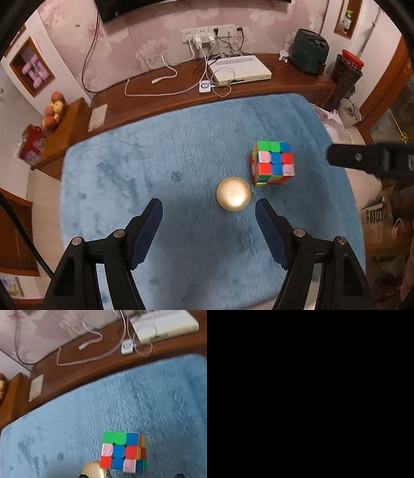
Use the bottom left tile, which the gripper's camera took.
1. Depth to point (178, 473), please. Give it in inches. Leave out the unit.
7.6
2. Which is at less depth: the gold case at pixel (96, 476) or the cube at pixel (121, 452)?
cube
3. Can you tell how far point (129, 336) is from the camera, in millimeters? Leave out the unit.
807
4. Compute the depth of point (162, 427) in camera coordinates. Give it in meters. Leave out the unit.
0.238
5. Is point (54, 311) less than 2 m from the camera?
Yes.
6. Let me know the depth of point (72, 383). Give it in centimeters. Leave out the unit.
85.6
